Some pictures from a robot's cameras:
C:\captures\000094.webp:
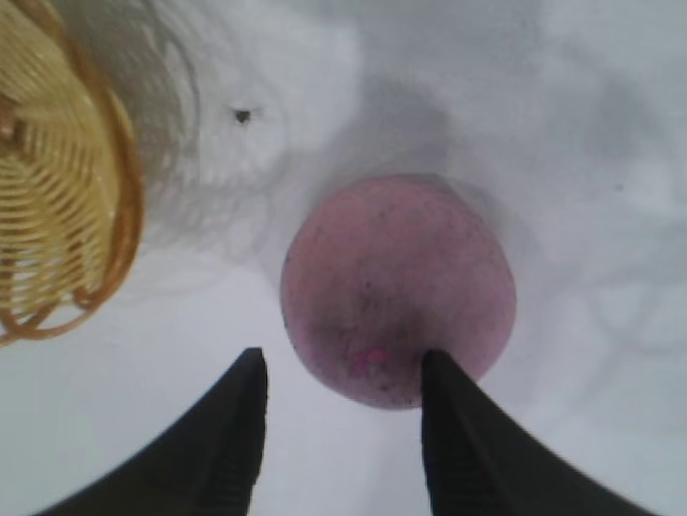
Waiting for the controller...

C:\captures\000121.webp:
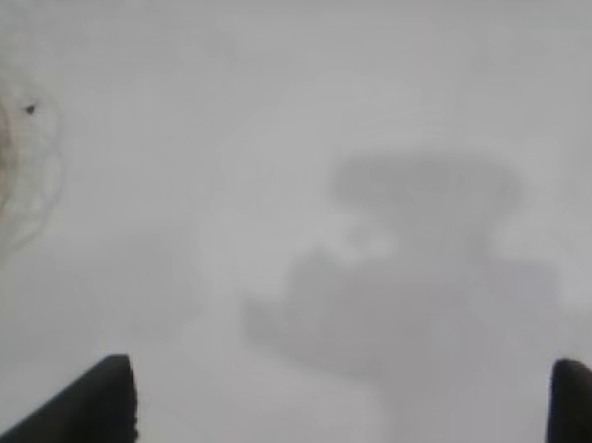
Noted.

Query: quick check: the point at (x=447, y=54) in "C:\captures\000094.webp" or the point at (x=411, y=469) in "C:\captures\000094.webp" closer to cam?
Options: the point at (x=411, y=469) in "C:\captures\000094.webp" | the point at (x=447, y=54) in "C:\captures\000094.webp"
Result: the point at (x=447, y=54) in "C:\captures\000094.webp"
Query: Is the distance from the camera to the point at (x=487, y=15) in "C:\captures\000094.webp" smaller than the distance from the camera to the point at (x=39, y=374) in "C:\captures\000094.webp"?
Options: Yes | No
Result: Yes
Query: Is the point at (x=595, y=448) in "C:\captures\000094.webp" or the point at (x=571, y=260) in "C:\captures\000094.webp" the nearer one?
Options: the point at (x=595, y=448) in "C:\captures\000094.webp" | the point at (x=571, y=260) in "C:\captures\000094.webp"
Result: the point at (x=571, y=260) in "C:\captures\000094.webp"
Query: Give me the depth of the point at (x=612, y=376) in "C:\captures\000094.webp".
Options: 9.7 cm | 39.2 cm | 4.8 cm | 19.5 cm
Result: 19.5 cm
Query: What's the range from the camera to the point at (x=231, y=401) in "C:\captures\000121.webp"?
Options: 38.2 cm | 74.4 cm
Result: 38.2 cm
